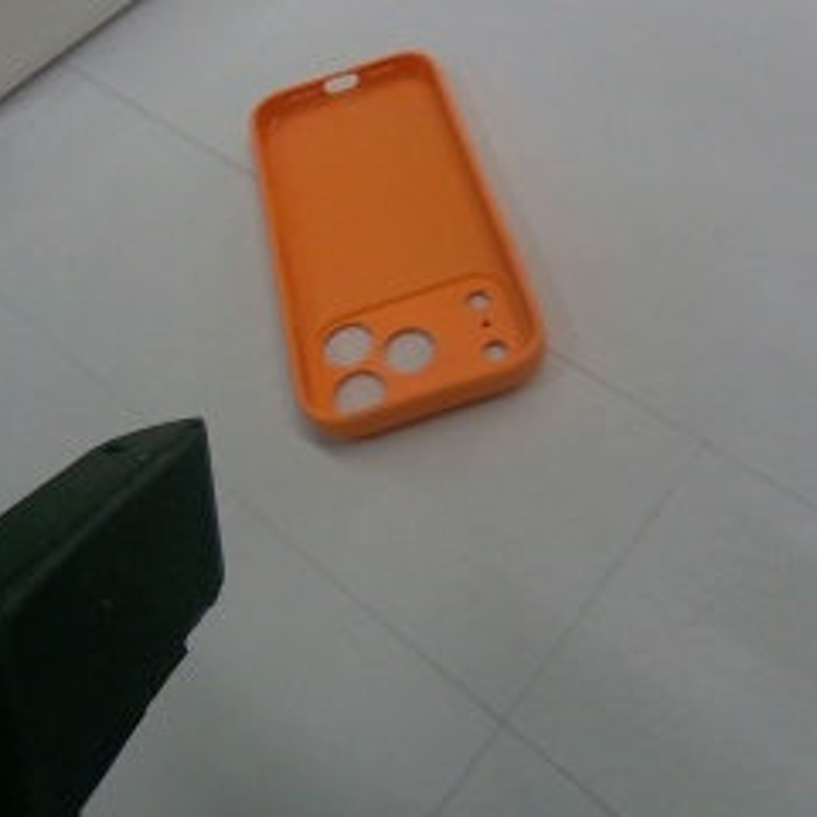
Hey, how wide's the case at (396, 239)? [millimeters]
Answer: Somewhere near 78 millimeters.
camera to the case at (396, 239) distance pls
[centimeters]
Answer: 25.3 centimeters from the camera.
